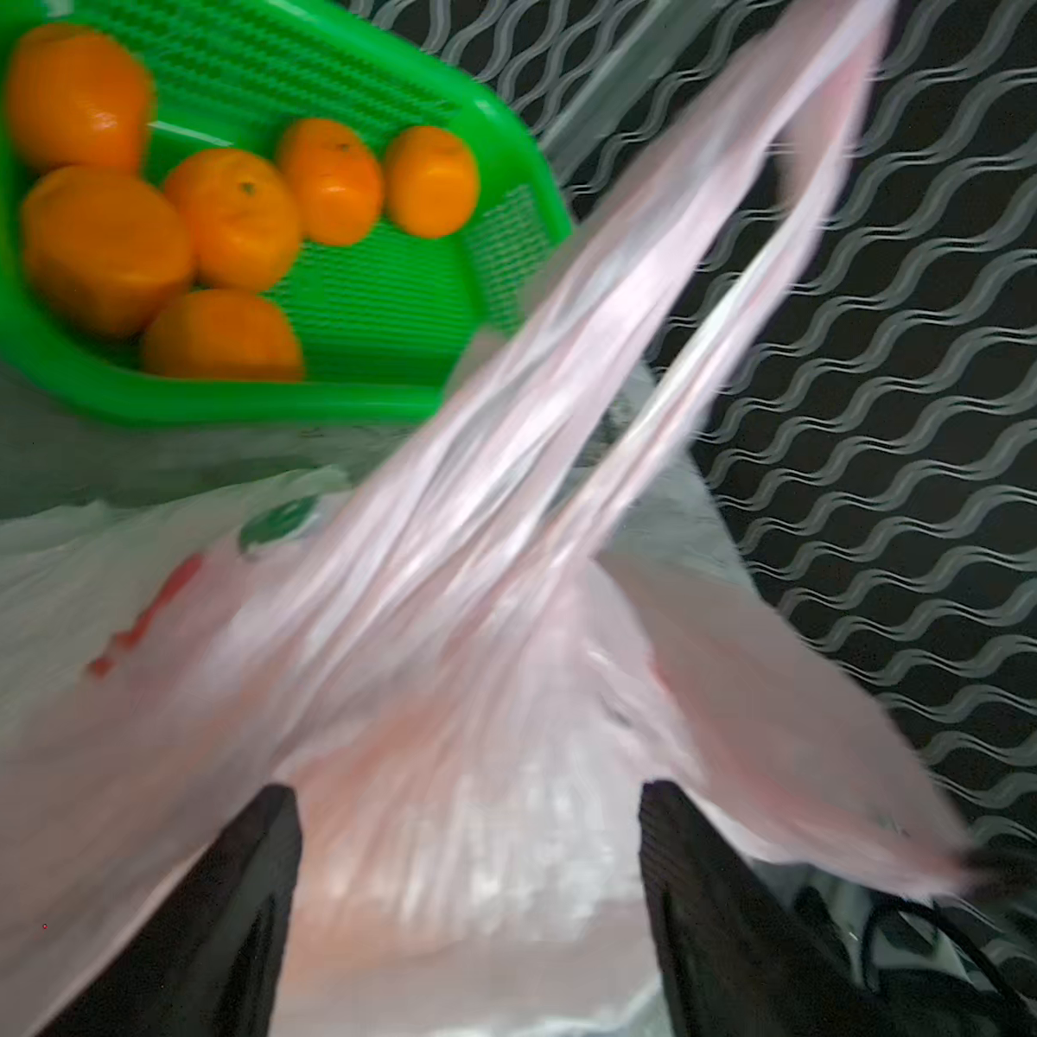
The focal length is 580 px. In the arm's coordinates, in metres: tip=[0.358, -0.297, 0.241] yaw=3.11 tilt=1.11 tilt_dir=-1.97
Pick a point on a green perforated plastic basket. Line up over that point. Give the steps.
Green perforated plastic basket: at (389, 304)
Going straight down, the gripper lands at: (172, 837)
Gap right in the image ≈ 0.071 m
Gap up in the image ≈ 0.341 m
Image right, in the arm's axes = (cos(yaw), sin(yaw)) = (cos(3.11), sin(3.11)) = (-1.000, 0.032)
Image up, in the arm's axes = (-sin(yaw), cos(yaw)) = (-0.032, -1.000)
Move = gap right * image right + gap up * image up = 0.071 * (-1.000, 0.032) + 0.341 * (-0.032, -1.000) = (-0.082, -0.339) m
Goal = tip + move = (0.358, -0.297) + (-0.082, -0.339) = (0.276, -0.636) m
Length of the move = sqrt((-0.082)^2 + (-0.339)^2) = 0.349 m
Lined up to begin with (within 0.02 m)? 0.349 >= 0.02, so no
